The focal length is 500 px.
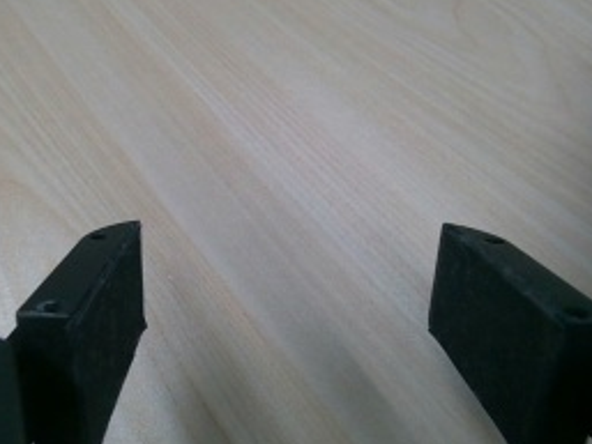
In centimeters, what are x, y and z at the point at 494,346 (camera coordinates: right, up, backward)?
(3.1, -1.9, -8.2)

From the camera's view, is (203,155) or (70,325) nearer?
(70,325)

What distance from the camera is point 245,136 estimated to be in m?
0.163

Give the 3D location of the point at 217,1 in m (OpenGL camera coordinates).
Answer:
(-0.032, 0.089, -0.198)

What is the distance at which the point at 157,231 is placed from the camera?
0.143 m

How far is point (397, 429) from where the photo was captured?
12.0 centimetres

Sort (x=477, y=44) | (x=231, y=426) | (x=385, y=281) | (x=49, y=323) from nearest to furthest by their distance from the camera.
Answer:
(x=49, y=323) < (x=231, y=426) < (x=385, y=281) < (x=477, y=44)

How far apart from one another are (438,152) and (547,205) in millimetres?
34

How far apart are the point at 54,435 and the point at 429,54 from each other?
17.2 centimetres

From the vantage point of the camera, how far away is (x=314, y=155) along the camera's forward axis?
16.0 centimetres

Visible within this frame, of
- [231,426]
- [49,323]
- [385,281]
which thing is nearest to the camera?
[49,323]

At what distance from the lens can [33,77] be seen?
17.1 centimetres

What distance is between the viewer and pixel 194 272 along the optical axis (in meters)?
0.137

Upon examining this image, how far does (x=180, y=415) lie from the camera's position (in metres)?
0.117

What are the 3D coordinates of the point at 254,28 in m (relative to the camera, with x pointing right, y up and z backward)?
(-0.016, 0.074, -0.190)

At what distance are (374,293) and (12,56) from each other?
0.156 meters

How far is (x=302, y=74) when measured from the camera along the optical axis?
0.179 m

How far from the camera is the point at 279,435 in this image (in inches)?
4.61

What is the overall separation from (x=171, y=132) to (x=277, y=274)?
62 mm

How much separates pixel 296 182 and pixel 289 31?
0.071m

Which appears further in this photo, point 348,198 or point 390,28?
point 390,28

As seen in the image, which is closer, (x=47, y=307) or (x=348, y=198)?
(x=47, y=307)

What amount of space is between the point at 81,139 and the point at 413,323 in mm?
117
